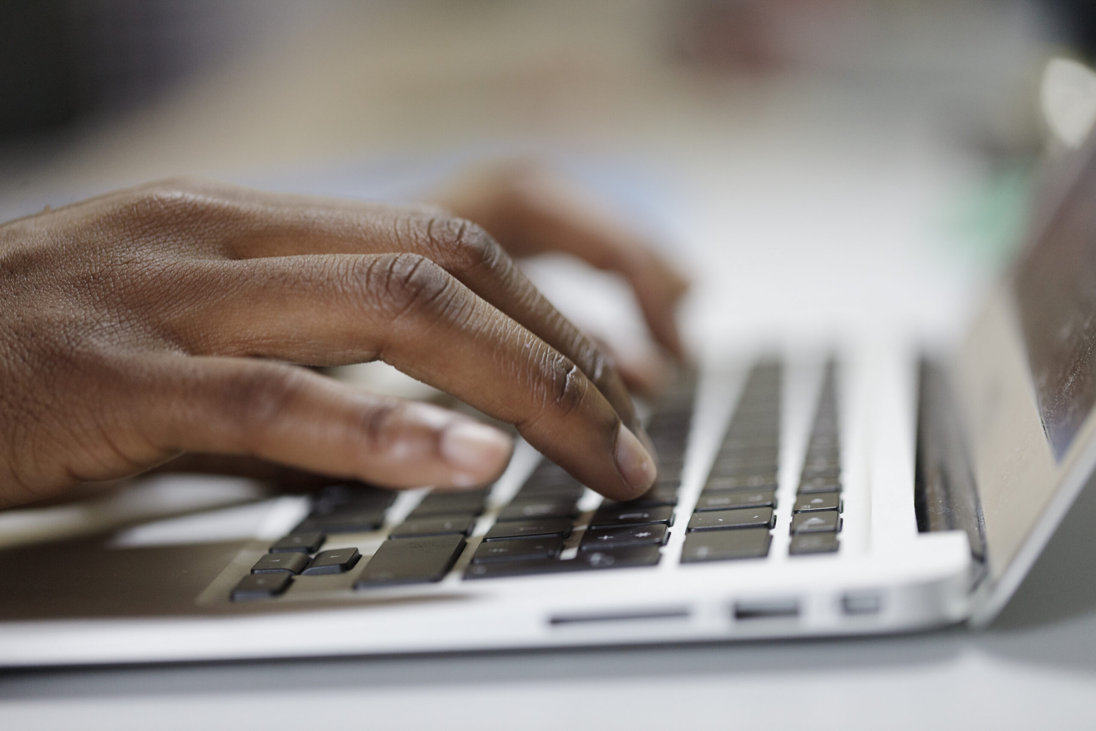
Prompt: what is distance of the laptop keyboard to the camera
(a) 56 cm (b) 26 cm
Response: (b) 26 cm

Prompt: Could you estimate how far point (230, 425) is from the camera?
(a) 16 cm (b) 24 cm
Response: (b) 24 cm

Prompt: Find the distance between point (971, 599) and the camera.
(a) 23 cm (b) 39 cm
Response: (a) 23 cm

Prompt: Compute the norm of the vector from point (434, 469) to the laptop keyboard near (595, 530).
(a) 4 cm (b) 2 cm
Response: (a) 4 cm

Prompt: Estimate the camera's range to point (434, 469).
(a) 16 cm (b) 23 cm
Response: (b) 23 cm

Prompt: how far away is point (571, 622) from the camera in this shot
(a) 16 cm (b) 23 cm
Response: (b) 23 cm

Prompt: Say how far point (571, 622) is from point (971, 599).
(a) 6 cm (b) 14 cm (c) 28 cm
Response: (a) 6 cm

